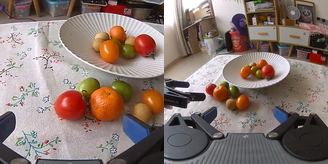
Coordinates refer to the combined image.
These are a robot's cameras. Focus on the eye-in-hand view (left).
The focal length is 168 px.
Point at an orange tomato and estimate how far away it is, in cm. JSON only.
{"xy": [109, 51], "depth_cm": 24.7}
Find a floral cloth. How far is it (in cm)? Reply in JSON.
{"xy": [2, 65], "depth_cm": 26.2}
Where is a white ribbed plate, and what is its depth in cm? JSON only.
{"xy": [79, 34], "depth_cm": 29.8}
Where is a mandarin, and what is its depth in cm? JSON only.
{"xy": [106, 104], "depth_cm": 17.9}
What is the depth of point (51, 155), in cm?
16.1
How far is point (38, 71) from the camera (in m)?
0.254
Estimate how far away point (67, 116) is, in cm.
18.3
